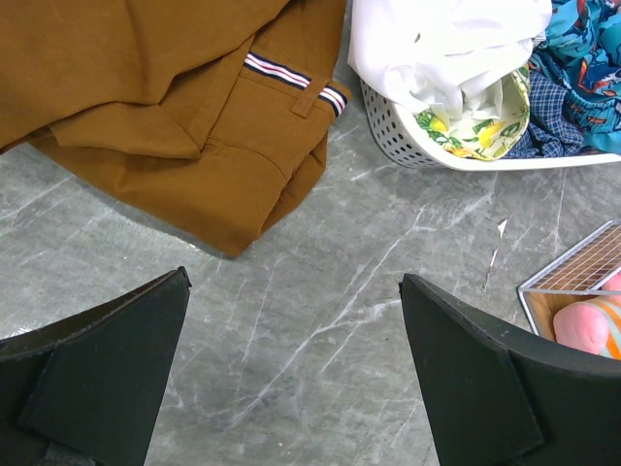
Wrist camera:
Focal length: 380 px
[request] Which is the more faraway one, the spot at [335, 379] or the spot at [185, 206]?
[reply] the spot at [335, 379]
[request] How far apart are the spot at [86, 349] and the spot at [358, 389] in real space, point to point, in cm?
[reply] 31.4 cm
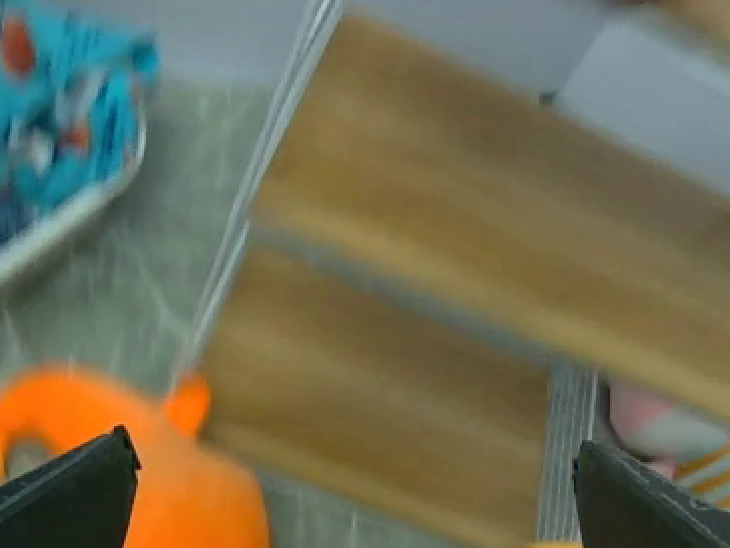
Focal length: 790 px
[request] Which is the more faraway one, the spot at [171, 183] or the spot at [526, 328]?
[reply] the spot at [171, 183]
[request] How far apart are the spot at [15, 225] and the spot at [171, 183] in real space, point to point, in cm?
[reply] 19.2 cm
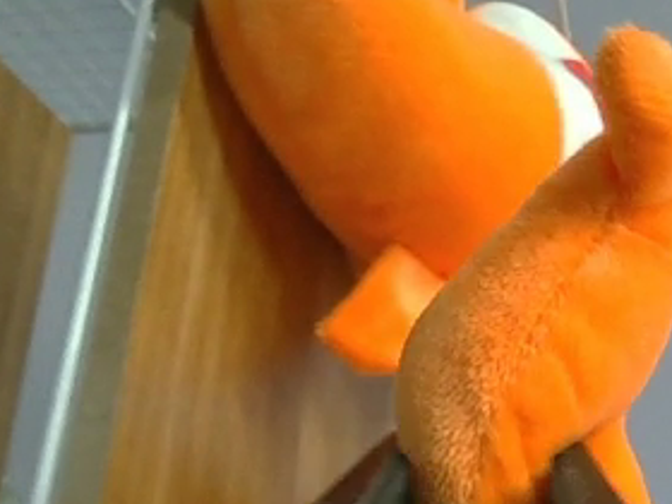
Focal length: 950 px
[request] Which is the more faraway one, the spot at [258, 212] or the spot at [637, 130]?
[reply] the spot at [258, 212]
[request] How far apart are the spot at [560, 123] and the spot at [258, 212] in real space, point to point, in cm?
[reply] 8.1 cm
